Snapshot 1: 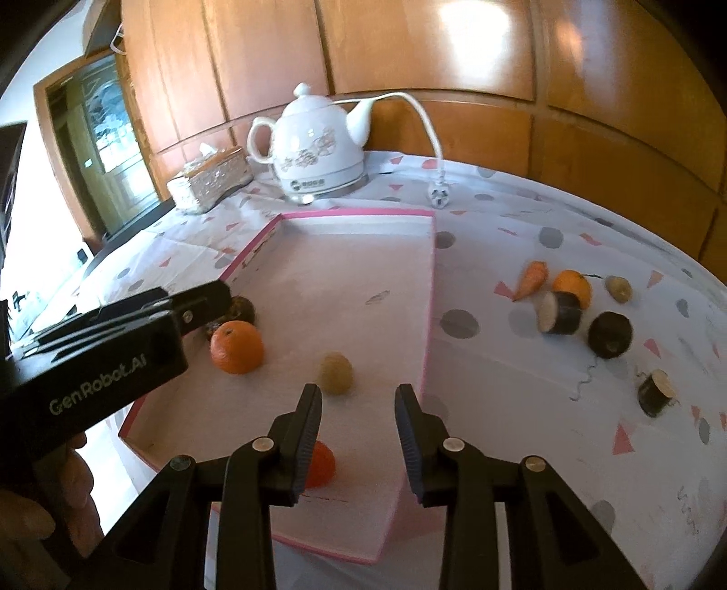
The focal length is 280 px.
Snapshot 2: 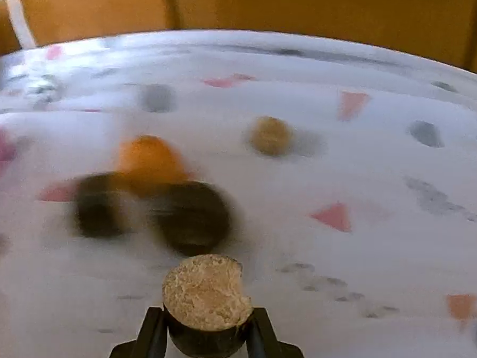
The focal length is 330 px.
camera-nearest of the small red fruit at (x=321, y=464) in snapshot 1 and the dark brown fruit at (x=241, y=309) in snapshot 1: The small red fruit
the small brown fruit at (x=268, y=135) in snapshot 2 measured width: 29 mm
